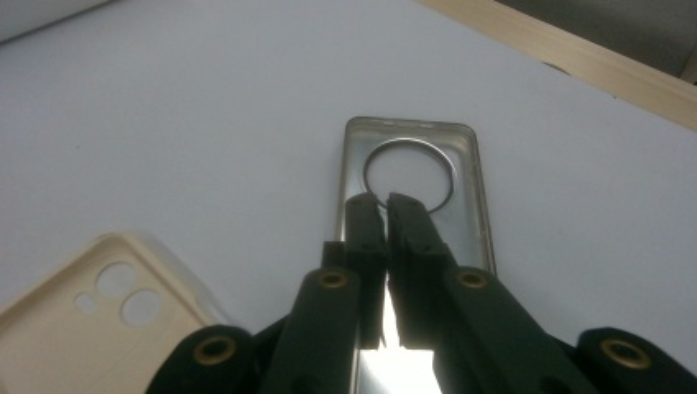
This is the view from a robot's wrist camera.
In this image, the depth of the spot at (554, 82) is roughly 26.4 centimeters.
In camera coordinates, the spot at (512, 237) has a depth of 19.2 centimeters.
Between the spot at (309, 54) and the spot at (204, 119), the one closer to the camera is the spot at (204, 119).
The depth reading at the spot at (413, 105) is 24.4 centimeters.
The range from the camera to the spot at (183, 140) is 21.9 centimeters.
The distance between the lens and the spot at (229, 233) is 18.7 centimeters.
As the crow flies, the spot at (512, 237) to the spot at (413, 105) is 10.8 centimeters.
